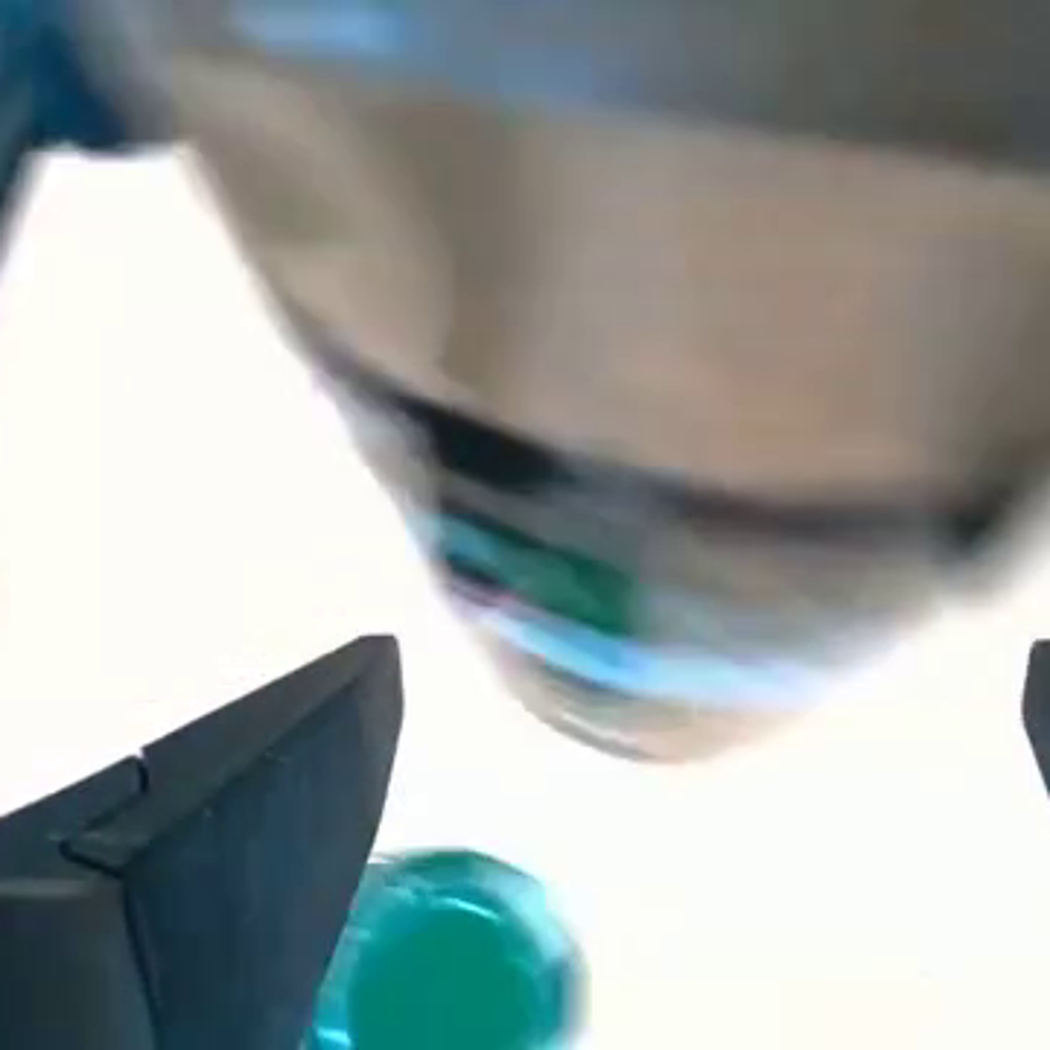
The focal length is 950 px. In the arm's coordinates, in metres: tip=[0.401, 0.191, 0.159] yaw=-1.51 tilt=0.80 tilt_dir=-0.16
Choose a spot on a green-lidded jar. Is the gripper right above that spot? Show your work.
Green-lidded jar: at (453, 975)
Going straight down, the gripper lands at: (532, 828)
Gap right in the picture ≈ -0.025 m
Gap up in the picture ≈ -0.034 m
Picture right, in the arm's axes = (cos(yaw), sin(yaw)) = (cos(-1.51), sin(-1.51)) = (0.061, -0.998)
Picture up, in the arm's axes = (-sin(yaw), cos(yaw)) = (0.998, 0.061)
Move = gap right · picture right + gap up · picture up = -0.025 · (0.061, -0.998) + (-0.034) · (0.998, 0.061) = (-0.035, 0.023) m
Target = tip + move = (0.401, 0.191) + (-0.035, 0.023) = (0.366, 0.214) m
Length of the move = √((-0.035)² + 0.023²) = 0.042 m
Lined up (within 0.02 m)? 0.042 ≥ 0.02, so no
